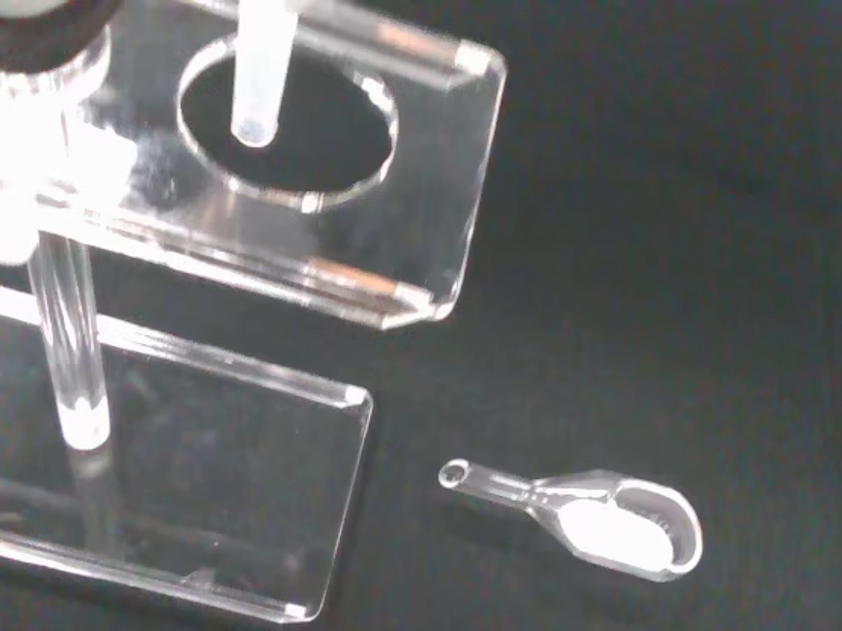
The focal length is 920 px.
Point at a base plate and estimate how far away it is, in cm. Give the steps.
Pixel: (214, 501)
Edges: (89, 578), (155, 333)
Size in the image = √((155 - 89)² + (578 - 333)²) = 254 px
Actual size ≈ 9.8 cm
Depth = focal length · actual size / size in the image = 920 · 9.8 / 254 = 35.5 cm
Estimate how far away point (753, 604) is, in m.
0.371
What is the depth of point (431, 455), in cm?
37.0
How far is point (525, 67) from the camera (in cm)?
49.8
